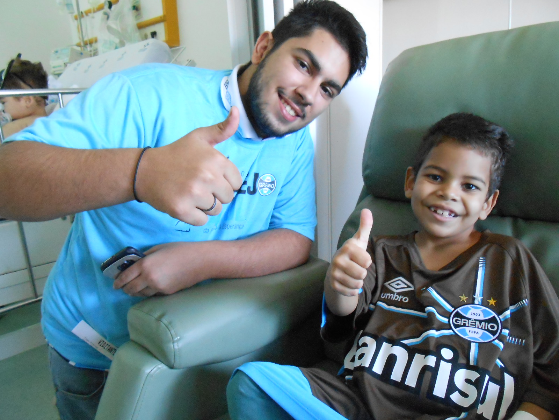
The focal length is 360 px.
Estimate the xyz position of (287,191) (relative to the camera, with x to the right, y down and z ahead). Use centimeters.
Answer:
(2, -5, 100)

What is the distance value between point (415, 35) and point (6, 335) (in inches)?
87.2

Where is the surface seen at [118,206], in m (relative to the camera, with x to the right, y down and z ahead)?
(-0.36, -0.01, 0.82)

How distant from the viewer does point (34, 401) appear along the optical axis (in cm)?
135

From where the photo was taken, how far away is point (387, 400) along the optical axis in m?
0.63

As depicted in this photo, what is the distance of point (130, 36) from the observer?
6.68ft

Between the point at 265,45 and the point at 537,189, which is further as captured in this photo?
the point at 265,45

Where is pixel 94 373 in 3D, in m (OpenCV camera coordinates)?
(-0.47, 0.41, 0.91)

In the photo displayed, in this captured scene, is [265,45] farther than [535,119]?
Yes

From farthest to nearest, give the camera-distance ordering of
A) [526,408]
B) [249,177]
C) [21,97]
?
[21,97] > [249,177] > [526,408]

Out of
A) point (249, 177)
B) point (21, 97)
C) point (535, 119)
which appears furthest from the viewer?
point (21, 97)

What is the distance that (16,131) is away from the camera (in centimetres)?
181

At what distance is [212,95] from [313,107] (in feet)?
0.82

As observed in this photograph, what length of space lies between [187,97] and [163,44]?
1002 millimetres

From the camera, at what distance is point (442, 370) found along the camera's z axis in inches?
24.5

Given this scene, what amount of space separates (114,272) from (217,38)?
115cm

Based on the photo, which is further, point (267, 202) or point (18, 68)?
point (18, 68)

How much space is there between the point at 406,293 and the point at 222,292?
0.38 meters

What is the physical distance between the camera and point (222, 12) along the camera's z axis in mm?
1466

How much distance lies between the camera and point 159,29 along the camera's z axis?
1.83 meters

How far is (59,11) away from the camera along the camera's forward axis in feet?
9.24

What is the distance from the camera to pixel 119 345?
0.88 m

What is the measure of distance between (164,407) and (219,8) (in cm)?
144
